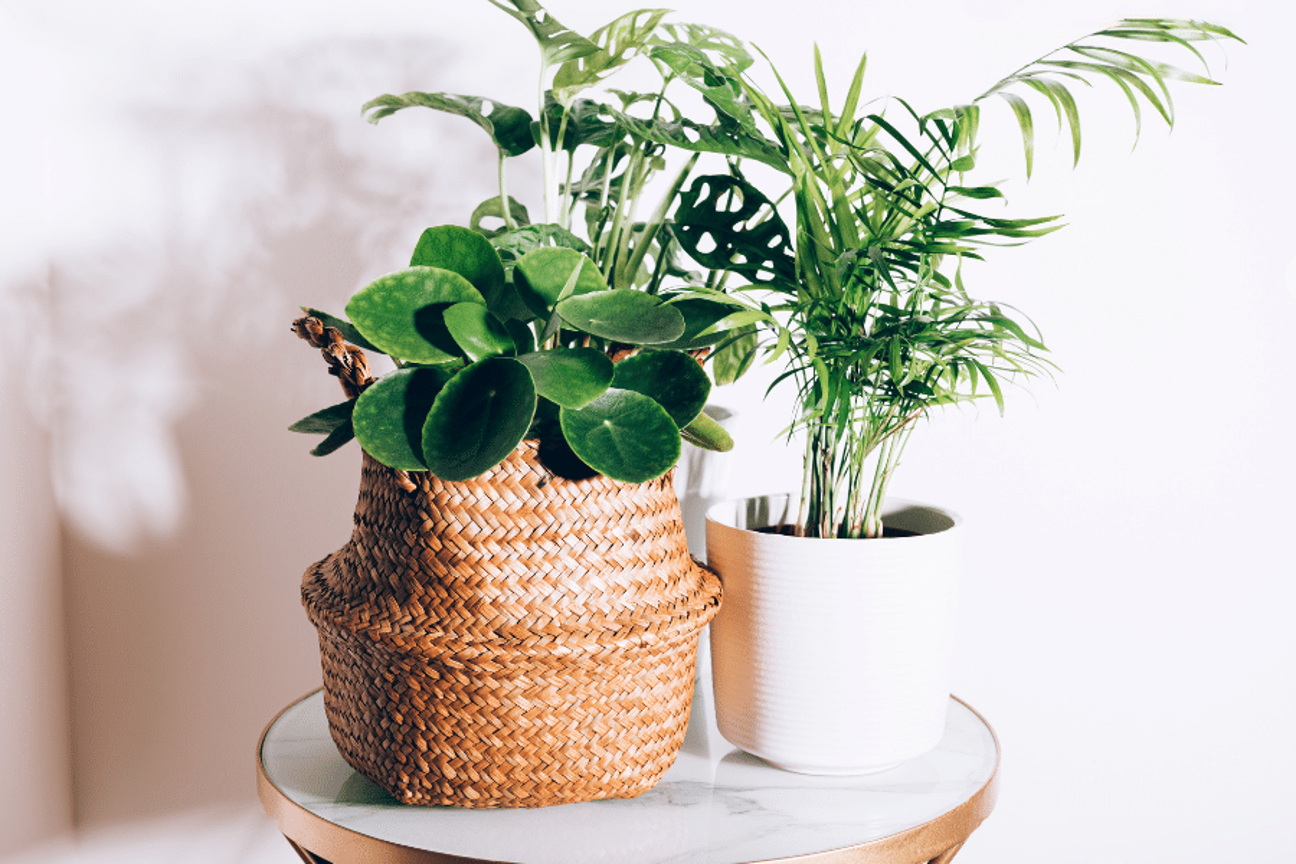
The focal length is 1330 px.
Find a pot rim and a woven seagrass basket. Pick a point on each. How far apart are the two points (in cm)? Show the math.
Pot rim: at (786, 504), depth ≈ 81.5 cm
Woven seagrass basket: at (509, 634), depth ≈ 65.1 cm
Difference across the image ≈ 16.3 cm
Depth difference = 81.5 − 65.1 = 16.4 cm
Total distance = √(difference across the image² + depth difference²) = √(16.3² + 16.4²) = 23.1 cm
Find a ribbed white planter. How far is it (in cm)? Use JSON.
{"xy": [834, 637], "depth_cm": 71.6}
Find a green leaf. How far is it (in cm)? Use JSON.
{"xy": [703, 138], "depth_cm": 74.4}
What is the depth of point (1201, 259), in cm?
98.9
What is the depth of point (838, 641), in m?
0.716
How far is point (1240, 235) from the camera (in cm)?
99.0
